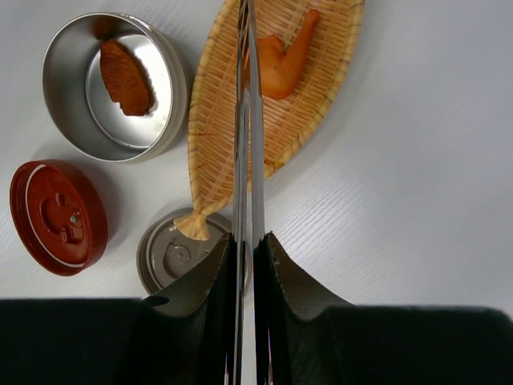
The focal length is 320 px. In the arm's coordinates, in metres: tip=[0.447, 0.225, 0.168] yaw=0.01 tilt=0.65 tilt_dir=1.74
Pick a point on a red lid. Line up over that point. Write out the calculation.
Red lid: at (58, 212)
Going straight down, the gripper lands at: (269, 180)
Error right in the image ≈ -0.214 m
Error up in the image ≈ -0.037 m
Image right, in the arm's axes = (cos(yaw), sin(yaw)) = (cos(0.01), sin(0.01)) = (1.000, 0.010)
Image up, in the arm's axes = (-sin(yaw), cos(yaw)) = (-0.010, 1.000)
Move = error right × image right + error up × image up = -0.214 × (1.000, 0.010) + (-0.037) × (-0.010, 1.000) = (-0.214, -0.039) m
New position = tip + move = (0.447, 0.225) + (-0.214, -0.039) = (0.233, 0.186) m
Length of the move = √((-0.214)² + (-0.039)²) = 0.218 m
Lined up to begin with (within 0.02 m)? 0.218 ≥ 0.02, so no
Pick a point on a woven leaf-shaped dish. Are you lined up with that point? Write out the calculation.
Woven leaf-shaped dish: at (292, 118)
Going straight down, the gripper lands at: (269, 180)
Error right in the image ≈ 0.020 m
Error up in the image ≈ 0.056 m
Image right, in the arm's axes = (cos(yaw), sin(yaw)) = (cos(0.01), sin(0.01)) = (1.000, 0.010)
Image up, in the arm's axes = (-sin(yaw), cos(yaw)) = (-0.010, 1.000)
Move = error right × image right + error up × image up = 0.020 × (1.000, 0.010) + 0.056 × (-0.010, 1.000) = (0.019, 0.056) m
New position = tip + move = (0.447, 0.225) + (0.019, 0.056) = (0.466, 0.281) m
Length of the move = √(0.019² + 0.056²) = 0.059 m
Lined up (within 0.02 m)? 0.059 ≥ 0.02, so no
